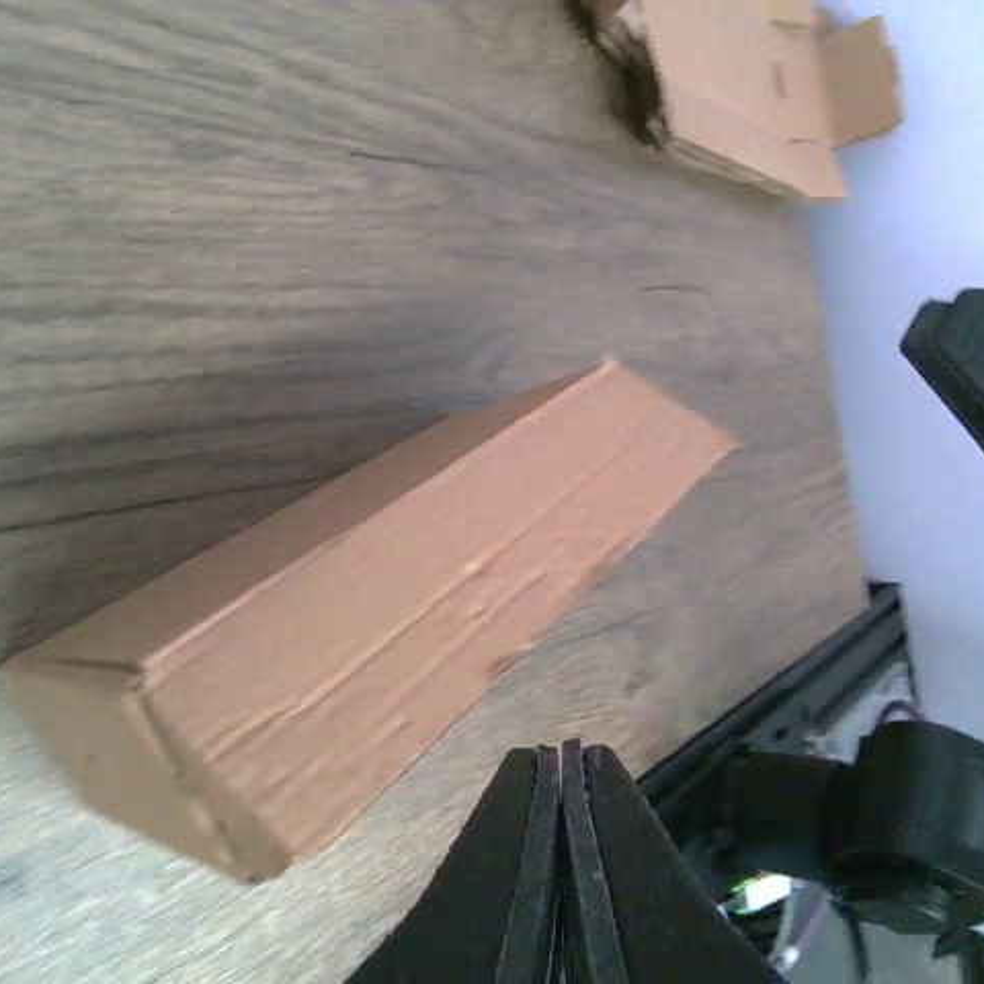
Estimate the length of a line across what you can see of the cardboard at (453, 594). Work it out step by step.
True size ≈ 21.1 cm
Edge pixels: (87, 798), (730, 441)
Size in pixels = √((730 - 87)² + (798 - 441)²) = 735 px
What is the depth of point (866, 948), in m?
0.566
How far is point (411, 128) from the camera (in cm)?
33.9
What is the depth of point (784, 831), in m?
0.403
